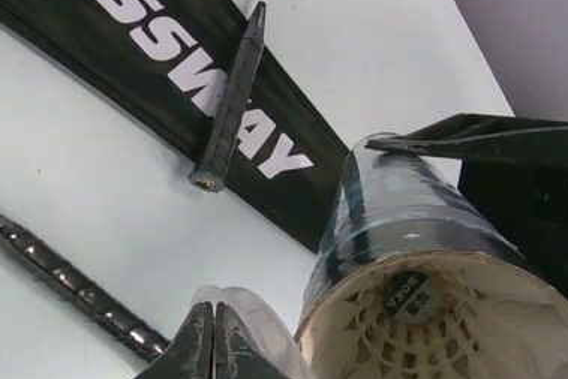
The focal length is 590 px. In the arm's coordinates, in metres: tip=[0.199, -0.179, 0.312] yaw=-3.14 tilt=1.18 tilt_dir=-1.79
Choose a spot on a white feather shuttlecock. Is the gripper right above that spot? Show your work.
White feather shuttlecock: pixel (490, 346)
Going straight down, the gripper lands at: (14, 361)
Error right in the picture ≈ 0.096 m
Error up in the picture ≈ -0.005 m, ignoring height (the point only appears above the landing spot because of the viewpoint)
Picture right, in the arm's axes = (cos(yaw), sin(yaw)) = (cos(-3.14), sin(-3.14)) = (-1.000, -0.002)
Picture up, in the arm's axes = (-sin(yaw), cos(yaw)) = (0.002, -1.000)
Move = error right × picture right + error up × picture up = 0.096 × (-1.000, -0.002) + (-0.005) × (0.002, -1.000) = (-0.096, 0.005) m
New position = tip + move = (0.199, -0.179) + (-0.096, 0.005) = (0.103, -0.174) m
Distance to move = √((-0.096)² + 0.005²) = 0.096 m
Lined up (within 0.02 m)? 0.096 ≥ 0.02, so no
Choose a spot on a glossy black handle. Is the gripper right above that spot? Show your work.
Glossy black handle: pixel (210, 173)
Going straight down, the gripper lands at: (14, 361)
Error right in the picture ≈ 0.135 m
Error up in the picture ≈ 0.152 m
Picture right, in the arm's axes = (cos(yaw), sin(yaw)) = (cos(-3.14), sin(-3.14)) = (-1.000, -0.002)
Picture up, in the arm's axes = (-sin(yaw), cos(yaw)) = (0.002, -1.000)
Move = error right × picture right + error up × picture up = 0.135 × (-1.000, -0.002) + 0.152 × (0.002, -1.000) = (-0.135, -0.152) m
New position = tip + move = (0.199, -0.179) + (-0.135, -0.152) = (0.064, -0.331) m
Distance to move = √((-0.135)² + (-0.152)²) = 0.203 m
Lined up (within 0.02 m)? 0.203 ≥ 0.02, so no
